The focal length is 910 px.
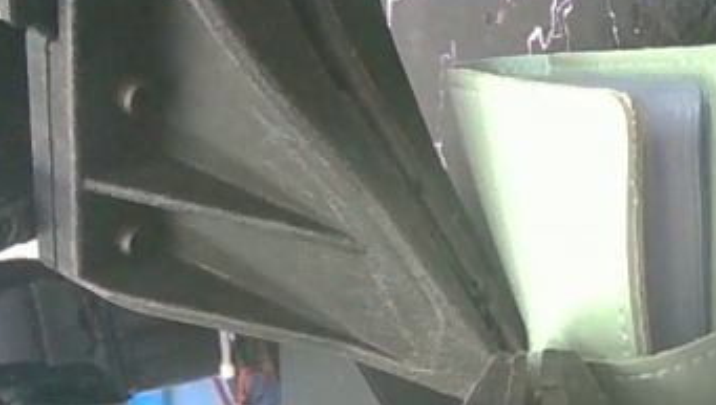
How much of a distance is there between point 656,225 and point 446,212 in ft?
0.129

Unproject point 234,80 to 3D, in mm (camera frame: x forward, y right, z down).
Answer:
(160, -20, -20)

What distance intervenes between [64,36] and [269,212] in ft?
0.138

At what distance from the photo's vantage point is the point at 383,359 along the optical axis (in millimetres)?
170

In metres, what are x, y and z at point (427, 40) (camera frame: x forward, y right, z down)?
(0.247, 0.019, -0.043)

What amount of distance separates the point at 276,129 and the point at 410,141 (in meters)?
0.023

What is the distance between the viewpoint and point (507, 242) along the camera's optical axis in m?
0.160

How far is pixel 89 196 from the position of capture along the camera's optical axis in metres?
0.171

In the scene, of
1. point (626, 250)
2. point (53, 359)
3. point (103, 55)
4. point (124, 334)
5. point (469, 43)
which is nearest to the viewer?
point (626, 250)

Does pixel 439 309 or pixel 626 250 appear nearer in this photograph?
pixel 626 250

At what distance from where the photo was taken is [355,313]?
17.1 centimetres

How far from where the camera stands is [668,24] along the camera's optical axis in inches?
6.01

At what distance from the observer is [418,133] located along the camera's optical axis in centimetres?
16.5

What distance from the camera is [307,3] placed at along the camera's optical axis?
15.7cm

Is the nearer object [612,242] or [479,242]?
[612,242]

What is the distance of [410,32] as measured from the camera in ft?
0.848

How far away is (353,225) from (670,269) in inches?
2.16

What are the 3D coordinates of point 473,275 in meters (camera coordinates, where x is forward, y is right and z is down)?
(0.161, 0.021, 0.013)

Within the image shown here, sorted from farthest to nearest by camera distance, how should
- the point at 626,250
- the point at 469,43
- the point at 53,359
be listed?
the point at 53,359 → the point at 469,43 → the point at 626,250

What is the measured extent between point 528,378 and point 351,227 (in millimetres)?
45

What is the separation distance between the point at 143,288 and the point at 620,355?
0.294 feet

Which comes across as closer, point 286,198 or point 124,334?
point 286,198

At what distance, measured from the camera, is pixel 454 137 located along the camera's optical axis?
172 millimetres
